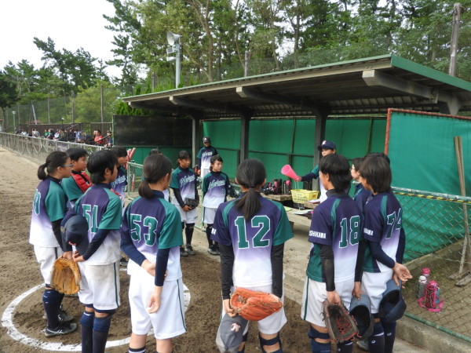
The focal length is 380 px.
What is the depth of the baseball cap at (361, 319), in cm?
243.0
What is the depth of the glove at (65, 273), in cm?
262.0
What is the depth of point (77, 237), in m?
2.450
